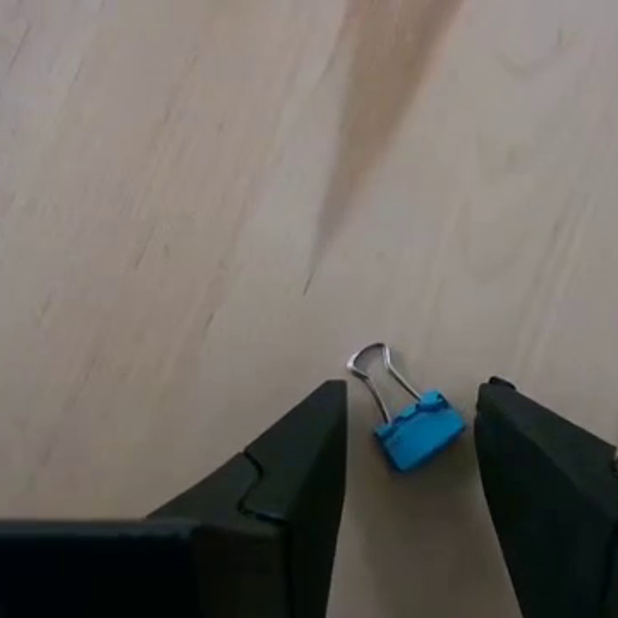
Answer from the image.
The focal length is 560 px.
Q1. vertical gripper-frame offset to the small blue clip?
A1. 0.5 centimeters down

